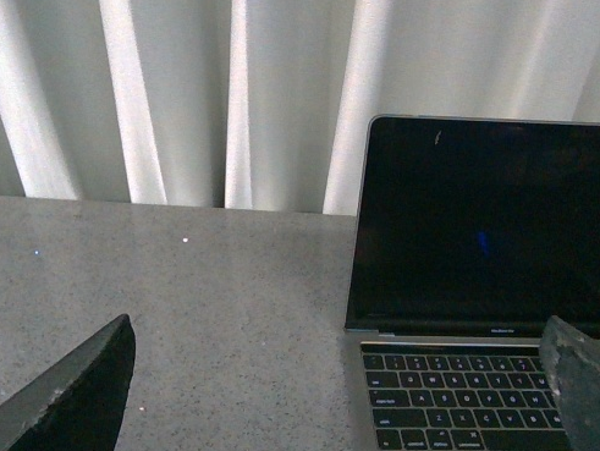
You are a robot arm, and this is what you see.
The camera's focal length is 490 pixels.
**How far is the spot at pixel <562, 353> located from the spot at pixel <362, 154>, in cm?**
51.0

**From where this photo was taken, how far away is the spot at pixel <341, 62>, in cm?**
57.6

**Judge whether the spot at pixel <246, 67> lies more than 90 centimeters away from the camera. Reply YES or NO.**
NO

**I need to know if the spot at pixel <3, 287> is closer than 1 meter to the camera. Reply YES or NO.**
YES

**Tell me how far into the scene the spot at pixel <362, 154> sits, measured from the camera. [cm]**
59.0

